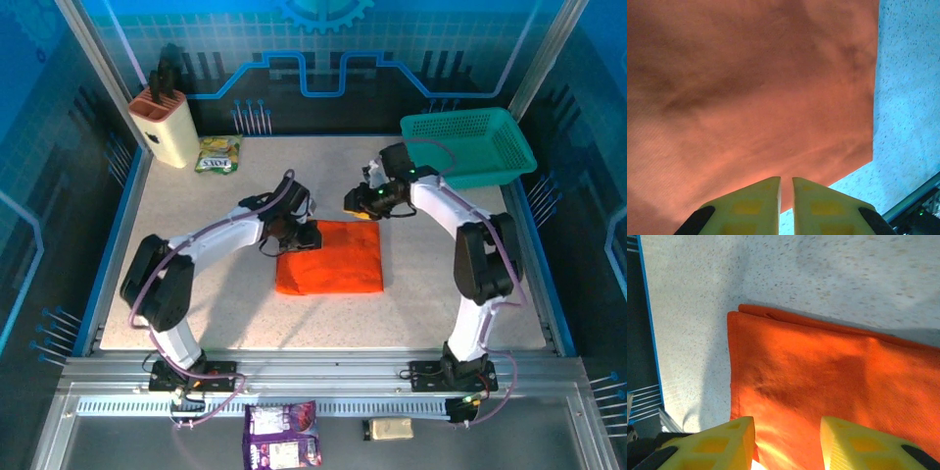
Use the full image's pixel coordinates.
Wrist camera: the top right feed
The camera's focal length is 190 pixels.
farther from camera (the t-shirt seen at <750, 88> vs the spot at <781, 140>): the spot at <781, 140>
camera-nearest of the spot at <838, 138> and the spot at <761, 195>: the spot at <761, 195>
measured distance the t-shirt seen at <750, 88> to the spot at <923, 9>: 0.283 m
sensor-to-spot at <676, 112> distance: 0.126 m
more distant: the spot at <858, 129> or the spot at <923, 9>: the spot at <923, 9>
